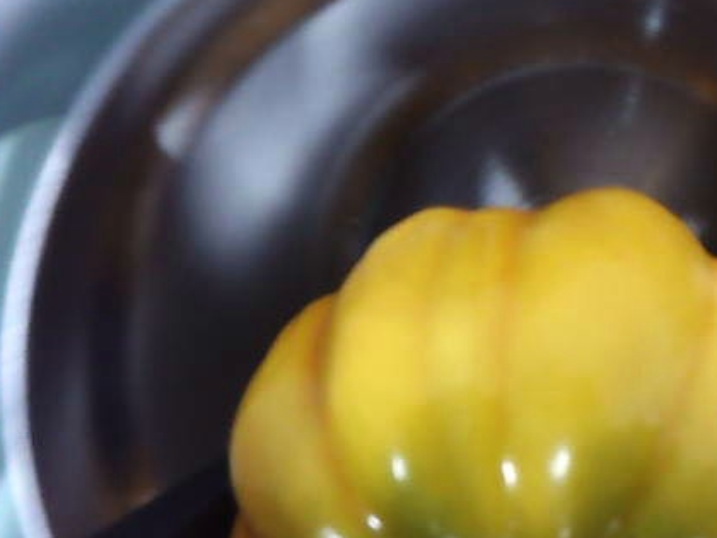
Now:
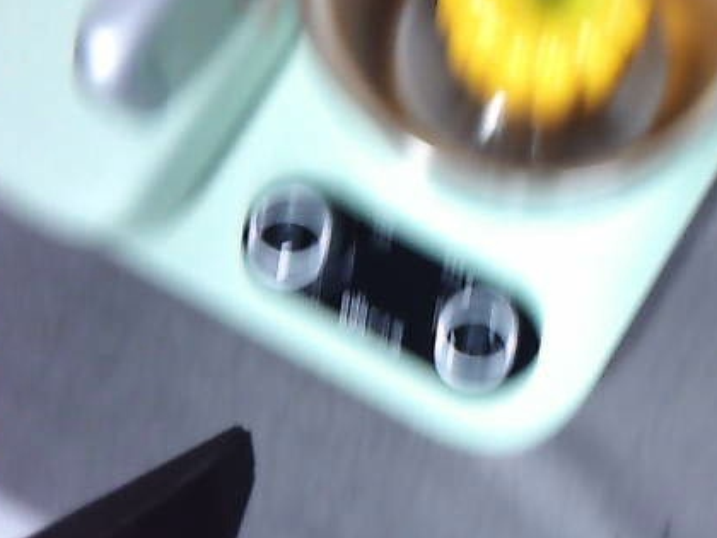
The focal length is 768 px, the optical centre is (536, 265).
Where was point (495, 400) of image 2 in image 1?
out of view
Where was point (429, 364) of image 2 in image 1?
out of view
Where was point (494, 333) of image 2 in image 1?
out of view
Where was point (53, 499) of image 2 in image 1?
out of view
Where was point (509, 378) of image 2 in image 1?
out of view
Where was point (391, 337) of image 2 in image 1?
out of view
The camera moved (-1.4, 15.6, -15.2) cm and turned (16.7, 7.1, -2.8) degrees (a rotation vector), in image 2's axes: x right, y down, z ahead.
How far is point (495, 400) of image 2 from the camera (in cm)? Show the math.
Match in image 1: out of view, so can't triangulate
Depth by eye ≈ 32.1 cm
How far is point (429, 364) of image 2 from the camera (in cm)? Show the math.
Match in image 1: out of view, so can't triangulate
Depth by eye ≈ 32.0 cm
